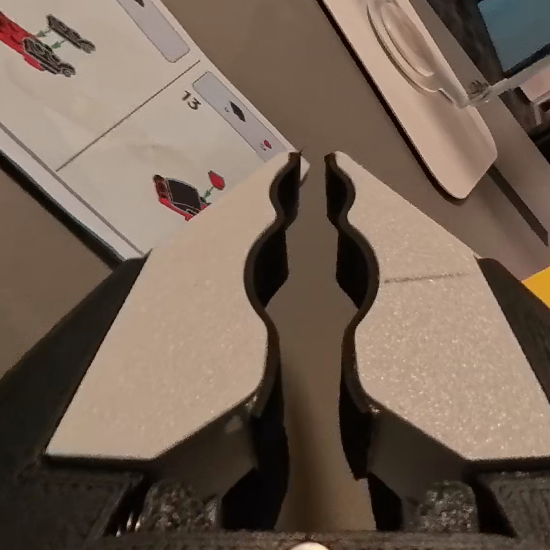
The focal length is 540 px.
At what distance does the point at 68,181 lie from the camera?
149 millimetres

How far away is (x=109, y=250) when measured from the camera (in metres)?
0.153

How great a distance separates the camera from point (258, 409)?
0.244ft

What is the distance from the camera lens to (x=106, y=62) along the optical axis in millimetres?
173

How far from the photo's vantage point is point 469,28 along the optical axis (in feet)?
12.165

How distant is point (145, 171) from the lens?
6.65 inches

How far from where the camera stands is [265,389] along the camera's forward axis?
0.076 meters

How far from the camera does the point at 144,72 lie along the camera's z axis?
0.605ft

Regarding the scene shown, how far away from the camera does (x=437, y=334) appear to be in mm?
81
